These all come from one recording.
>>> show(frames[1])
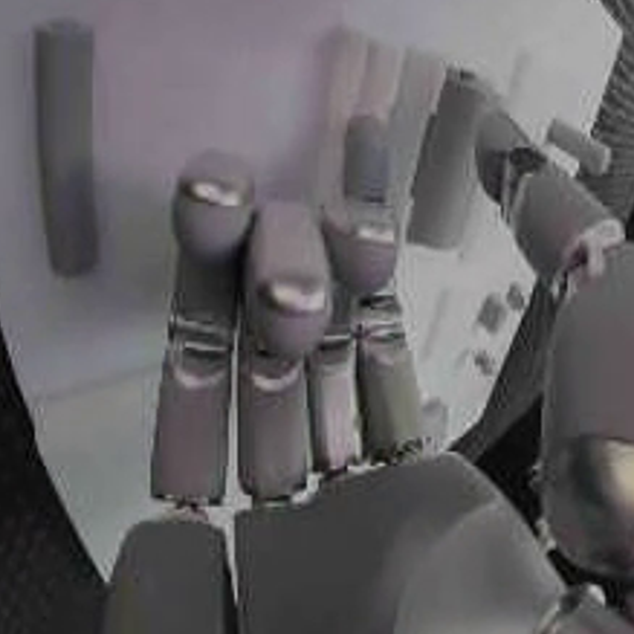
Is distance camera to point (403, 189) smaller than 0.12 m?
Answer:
No
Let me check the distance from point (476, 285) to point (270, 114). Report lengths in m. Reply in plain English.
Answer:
The distance from point (476, 285) to point (270, 114) is 0.190 m.
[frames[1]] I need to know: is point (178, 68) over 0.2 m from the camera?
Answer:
No
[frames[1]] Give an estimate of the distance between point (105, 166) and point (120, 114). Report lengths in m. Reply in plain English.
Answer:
The segment joining point (105, 166) and point (120, 114) has a length of 0.013 m.
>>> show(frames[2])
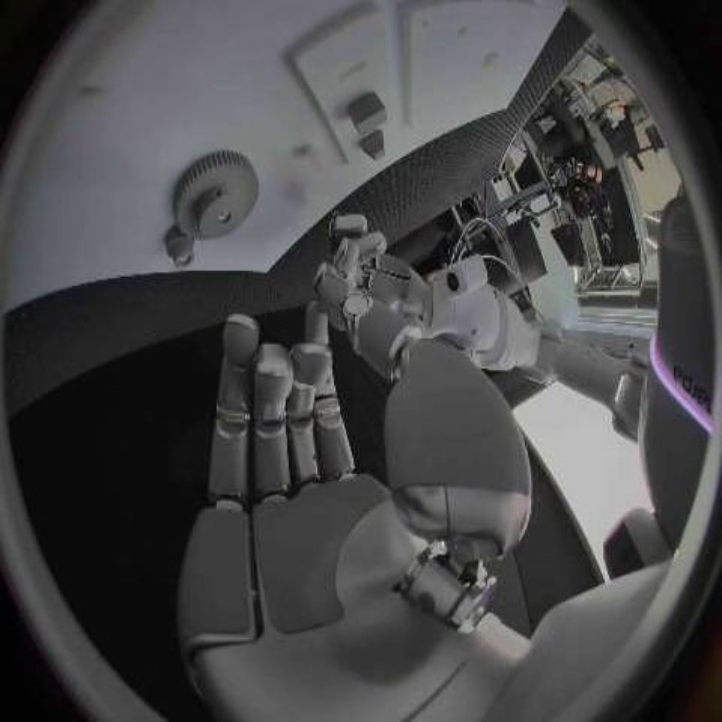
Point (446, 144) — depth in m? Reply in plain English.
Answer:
In this image, the depth of point (446, 144) is roughly 0.197 m.
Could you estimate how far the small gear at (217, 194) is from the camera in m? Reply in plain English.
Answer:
The depth of the small gear at (217, 194) is 0.093 m.
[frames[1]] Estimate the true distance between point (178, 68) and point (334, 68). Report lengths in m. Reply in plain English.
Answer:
Point (178, 68) and point (334, 68) sit about 0.054 m from each other.
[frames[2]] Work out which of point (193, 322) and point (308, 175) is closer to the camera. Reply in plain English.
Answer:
Comparing how far point (193, 322) and point (308, 175) are from the camera, the nearer is point (308, 175).
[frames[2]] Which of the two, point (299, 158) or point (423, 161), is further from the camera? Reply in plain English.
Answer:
For point (299, 158) versus point (423, 161), the deeper object is point (423, 161).
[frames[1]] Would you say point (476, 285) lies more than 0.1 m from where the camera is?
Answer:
Yes
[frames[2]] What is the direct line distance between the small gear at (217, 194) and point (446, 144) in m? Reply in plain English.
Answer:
The 3D distance between the small gear at (217, 194) and point (446, 144) comes to 0.275 m.
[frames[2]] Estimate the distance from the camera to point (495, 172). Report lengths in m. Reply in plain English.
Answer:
The distance between the camera and point (495, 172) comes out to 0.354 m.
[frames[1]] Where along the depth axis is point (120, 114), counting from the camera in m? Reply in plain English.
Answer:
As far as I can tell, point (120, 114) is 0.101 m from the camera.
